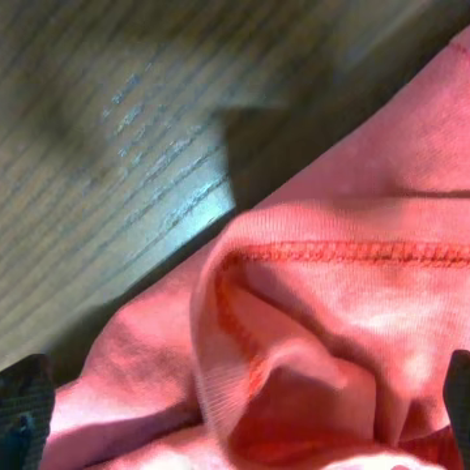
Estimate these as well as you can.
In the tool frame, the up-or-down offset from the tool line to the red cloth @ (441, 242) is 2.0 centimeters up.
The fingertips would draw level with the red cloth @ (441, 242) after a forward move of 3.5 centimeters.
Measured against the claw, the red cloth @ (441, 242) lies right.
